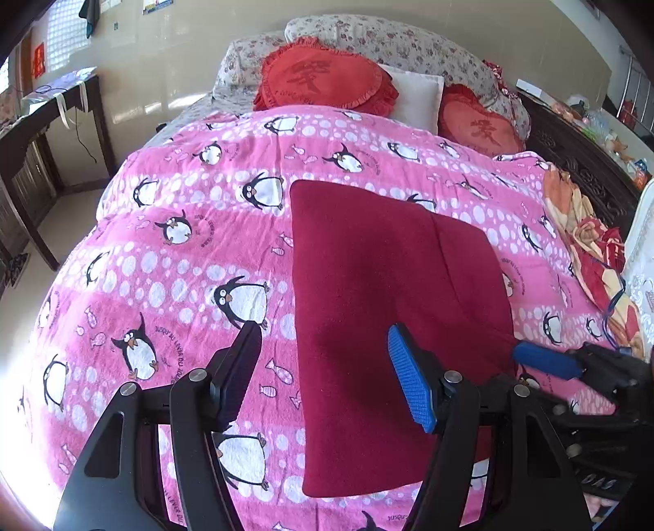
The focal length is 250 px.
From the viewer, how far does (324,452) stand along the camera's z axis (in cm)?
11.8

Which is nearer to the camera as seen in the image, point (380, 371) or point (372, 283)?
point (380, 371)

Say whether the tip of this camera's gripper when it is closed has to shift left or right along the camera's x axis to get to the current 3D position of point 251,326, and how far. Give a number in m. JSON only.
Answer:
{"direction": "left", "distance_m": 0.033}

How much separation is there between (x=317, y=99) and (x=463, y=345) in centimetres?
66.9

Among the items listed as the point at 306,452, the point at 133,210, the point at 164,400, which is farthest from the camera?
the point at 133,210

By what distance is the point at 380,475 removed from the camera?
0.108 m

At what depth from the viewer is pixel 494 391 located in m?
0.066

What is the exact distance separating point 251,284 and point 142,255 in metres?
0.124

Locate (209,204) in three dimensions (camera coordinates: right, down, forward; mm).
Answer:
(-136, -74, 271)

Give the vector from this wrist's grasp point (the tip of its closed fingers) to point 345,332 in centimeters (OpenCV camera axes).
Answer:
(1.3, 0.4, 1.7)

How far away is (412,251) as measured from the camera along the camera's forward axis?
0.188 meters

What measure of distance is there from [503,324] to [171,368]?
0.899 ft

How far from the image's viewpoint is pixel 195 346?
18.5 centimetres

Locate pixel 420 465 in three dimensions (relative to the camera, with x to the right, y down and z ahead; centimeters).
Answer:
(5.9, 12.0, 10.9)

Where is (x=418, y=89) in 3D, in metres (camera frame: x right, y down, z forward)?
(0.308, -0.578, 0.628)

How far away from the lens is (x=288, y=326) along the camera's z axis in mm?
213

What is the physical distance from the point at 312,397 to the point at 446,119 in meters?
0.944

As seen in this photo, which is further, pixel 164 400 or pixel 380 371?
pixel 380 371

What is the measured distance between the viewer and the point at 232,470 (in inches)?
5.19

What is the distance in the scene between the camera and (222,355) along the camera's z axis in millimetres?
87

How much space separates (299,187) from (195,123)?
0.410 metres

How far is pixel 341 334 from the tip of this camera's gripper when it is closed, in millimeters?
21

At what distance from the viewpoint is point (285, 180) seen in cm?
28.9

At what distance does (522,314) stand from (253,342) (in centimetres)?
30.2

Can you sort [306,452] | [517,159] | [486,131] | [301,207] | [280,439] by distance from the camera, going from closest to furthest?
[306,452] < [280,439] < [301,207] < [517,159] < [486,131]

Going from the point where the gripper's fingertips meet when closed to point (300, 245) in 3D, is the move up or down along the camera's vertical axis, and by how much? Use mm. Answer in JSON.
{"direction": "up", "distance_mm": 52}

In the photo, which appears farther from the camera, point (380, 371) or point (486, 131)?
point (486, 131)
